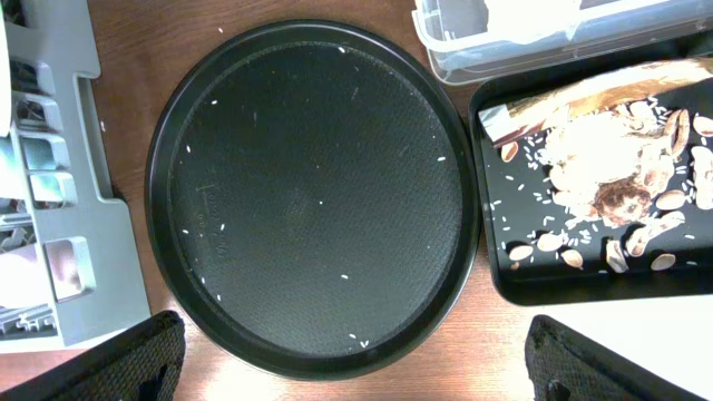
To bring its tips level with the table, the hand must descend 0.264 meters.
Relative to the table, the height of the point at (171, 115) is 0.018 meters.
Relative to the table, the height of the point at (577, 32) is 0.041 meters.
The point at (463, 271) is 0.020 meters above the table.
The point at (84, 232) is 0.060 meters above the table.
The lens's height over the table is 0.352 meters.
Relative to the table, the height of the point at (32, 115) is 0.081 meters.
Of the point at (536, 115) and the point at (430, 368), the point at (430, 368) is lower.
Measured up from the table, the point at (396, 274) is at 0.000 meters.
